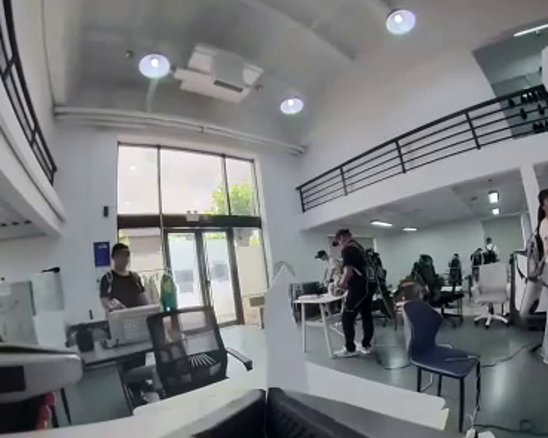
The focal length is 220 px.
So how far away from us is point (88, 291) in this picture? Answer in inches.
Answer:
Somewhere near 139.7 in.
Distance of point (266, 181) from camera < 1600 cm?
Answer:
Yes
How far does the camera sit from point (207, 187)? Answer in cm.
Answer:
Estimated at 618.8 cm.
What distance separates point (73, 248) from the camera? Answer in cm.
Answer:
It's roughly 363.8 cm from the lens.
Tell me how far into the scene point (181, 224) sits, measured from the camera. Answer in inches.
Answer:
Its depth is about 213.0 in.
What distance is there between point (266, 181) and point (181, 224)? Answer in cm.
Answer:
About 293.0 cm, straight-line.
